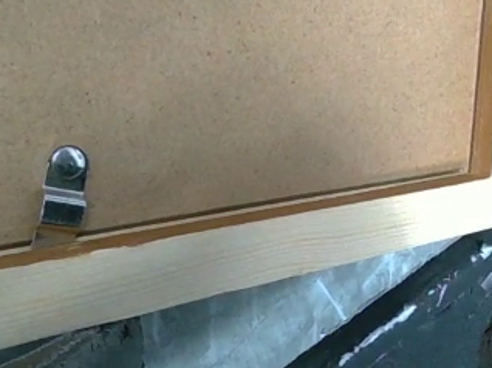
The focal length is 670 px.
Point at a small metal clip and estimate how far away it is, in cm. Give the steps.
Position in the image: (67, 166)
Opposite edges: (55, 245), (75, 148)
Size in the image = √((75 - 55)² + (245 - 148)²) = 99 px
Real size ≈ 1.9 cm
Depth = focal length × real size / size in the image = 670 × 1.9 / 99 = 12.9 cm
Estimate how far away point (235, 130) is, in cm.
14.4
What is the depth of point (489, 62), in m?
0.177
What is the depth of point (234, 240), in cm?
14.4
